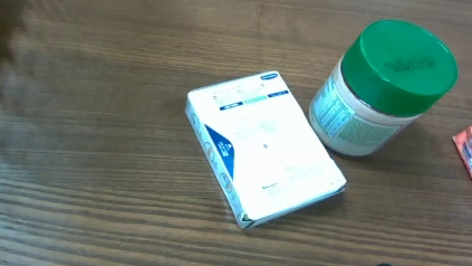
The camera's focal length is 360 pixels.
> Which way, right or left, should the jar be pushed, as seen from the camera, to bring it to the middle of the picture?
left
> Suppose the arm on whichever side of the frame is closer handles the jar. Is that the left-side arm?
no
